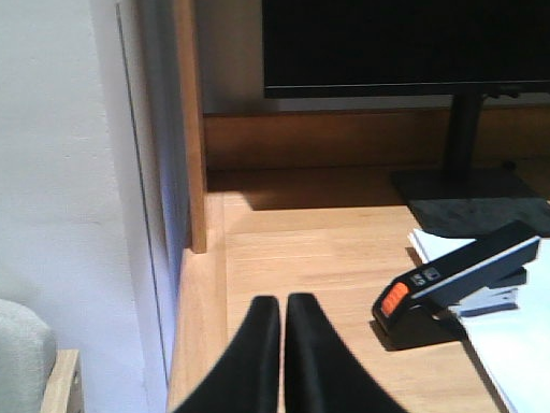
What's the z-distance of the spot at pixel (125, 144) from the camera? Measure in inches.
21.7 in
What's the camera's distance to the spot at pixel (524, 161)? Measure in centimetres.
78.3 cm
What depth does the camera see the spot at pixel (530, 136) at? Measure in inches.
30.6 in
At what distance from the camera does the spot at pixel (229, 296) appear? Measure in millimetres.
502 mm
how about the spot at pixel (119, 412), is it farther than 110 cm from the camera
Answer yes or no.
no
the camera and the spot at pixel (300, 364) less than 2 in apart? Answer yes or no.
no
